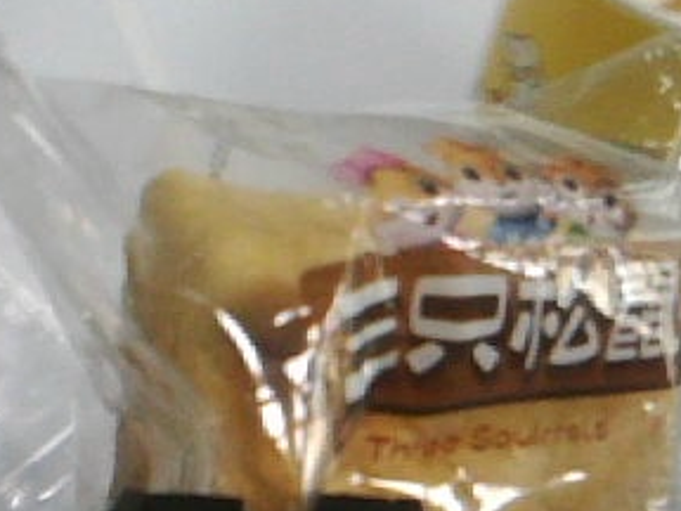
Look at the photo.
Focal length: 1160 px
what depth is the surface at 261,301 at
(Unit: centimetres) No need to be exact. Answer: Approximately 13 centimetres
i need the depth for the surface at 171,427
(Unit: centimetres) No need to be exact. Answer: Approximately 13 centimetres
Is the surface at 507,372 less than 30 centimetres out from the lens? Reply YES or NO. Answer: YES
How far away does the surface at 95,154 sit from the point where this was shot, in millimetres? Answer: Approximately 165 millimetres
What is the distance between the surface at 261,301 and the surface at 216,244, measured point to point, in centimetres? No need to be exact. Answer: Approximately 1 centimetre
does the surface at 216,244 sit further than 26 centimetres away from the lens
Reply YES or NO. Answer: NO
